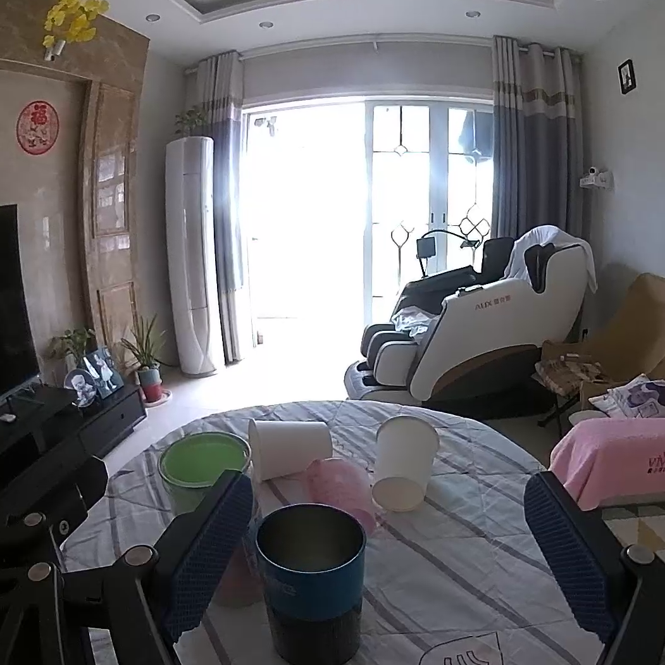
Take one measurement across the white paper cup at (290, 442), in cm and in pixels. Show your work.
True size ≈ 6.2 cm
Edges: (287, 421), (295, 473)
Apparent size = √((295 − 287)² + (473 − 421)²) = 53 px
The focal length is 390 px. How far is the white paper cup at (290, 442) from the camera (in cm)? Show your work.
Depth = focal length × true size ÷ apparent size = 390 × 6.2 ÷ 53 = 45.6 cm
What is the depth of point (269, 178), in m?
2.889
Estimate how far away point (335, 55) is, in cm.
222.8
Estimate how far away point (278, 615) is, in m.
0.198
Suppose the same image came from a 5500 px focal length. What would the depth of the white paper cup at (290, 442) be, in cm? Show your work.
Depth = focal length × true size ÷ apparent size = 5500 × 6.2 ÷ 53 = 643.4 cm
